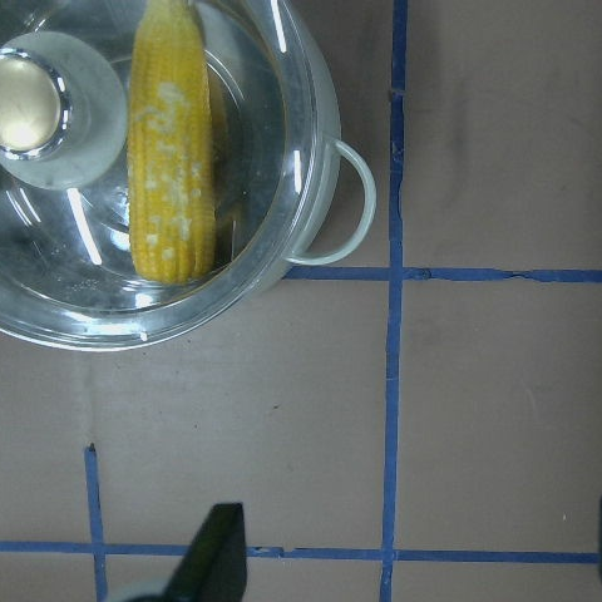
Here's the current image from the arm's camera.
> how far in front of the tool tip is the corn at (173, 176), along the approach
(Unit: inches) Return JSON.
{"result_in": 7.7}
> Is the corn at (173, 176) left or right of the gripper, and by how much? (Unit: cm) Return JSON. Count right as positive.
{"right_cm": -13.1}
